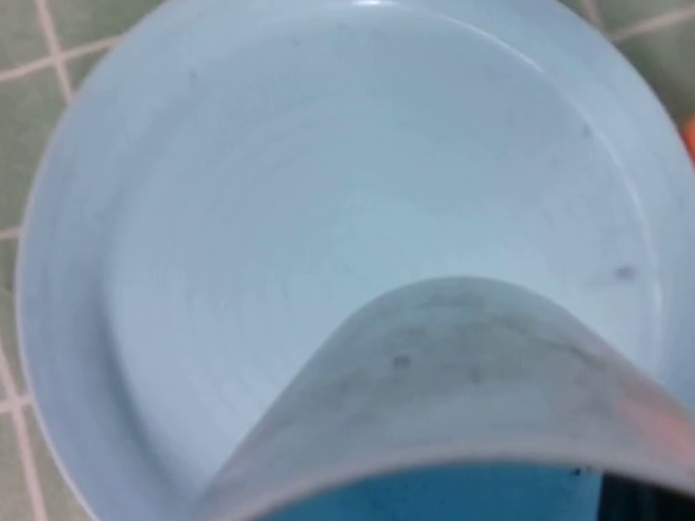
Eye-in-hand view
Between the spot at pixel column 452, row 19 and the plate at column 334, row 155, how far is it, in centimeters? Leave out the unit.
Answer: 6
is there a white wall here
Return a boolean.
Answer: False
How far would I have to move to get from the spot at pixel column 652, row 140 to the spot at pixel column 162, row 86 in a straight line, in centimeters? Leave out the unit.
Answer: 15
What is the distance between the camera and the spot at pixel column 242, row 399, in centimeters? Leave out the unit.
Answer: 24
